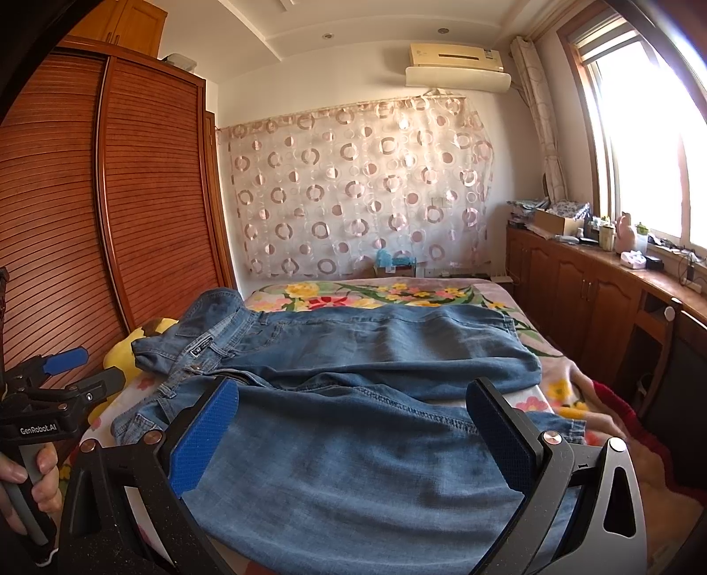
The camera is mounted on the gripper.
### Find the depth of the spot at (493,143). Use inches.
~68.8 in

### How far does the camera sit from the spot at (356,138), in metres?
~1.886 m

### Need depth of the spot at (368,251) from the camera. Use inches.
~85.4 in

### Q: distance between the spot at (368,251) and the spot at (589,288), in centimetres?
~158.2 cm

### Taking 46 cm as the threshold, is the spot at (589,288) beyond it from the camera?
yes

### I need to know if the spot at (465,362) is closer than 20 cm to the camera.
no

